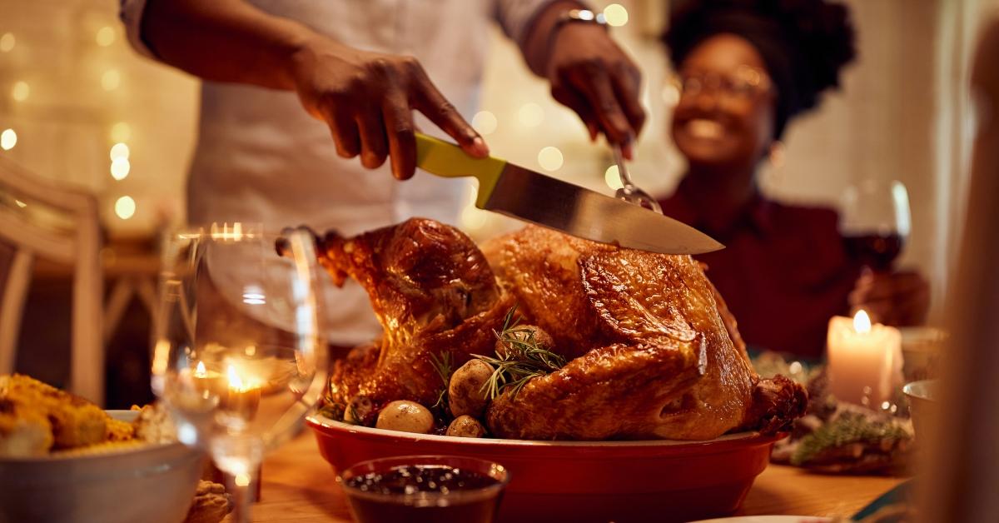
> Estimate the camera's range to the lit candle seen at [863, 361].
about 102.4 centimeters
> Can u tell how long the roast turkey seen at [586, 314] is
about 35.0 centimeters
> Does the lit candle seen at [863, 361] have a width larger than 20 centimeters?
no
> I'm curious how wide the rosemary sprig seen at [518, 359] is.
about 4.7 centimeters
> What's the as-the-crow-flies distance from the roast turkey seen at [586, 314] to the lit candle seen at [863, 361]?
about 37.4 centimeters
